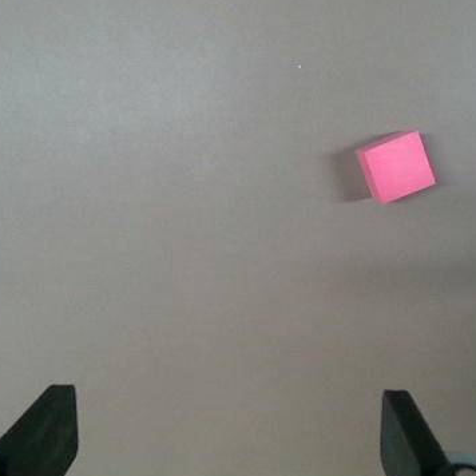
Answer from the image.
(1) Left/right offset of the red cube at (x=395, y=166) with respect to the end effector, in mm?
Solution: Right by 147 mm
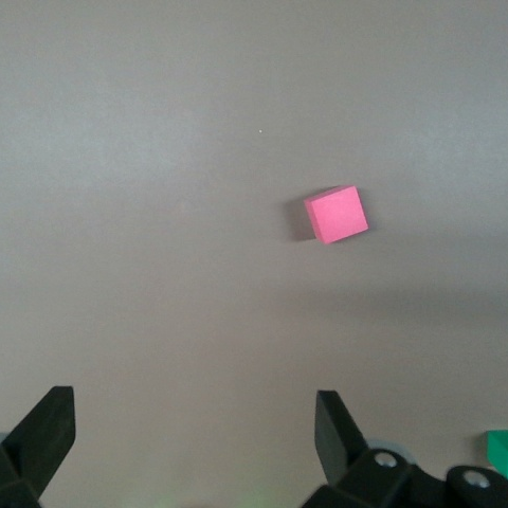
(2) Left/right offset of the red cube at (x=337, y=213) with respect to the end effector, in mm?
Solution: Right by 158 mm
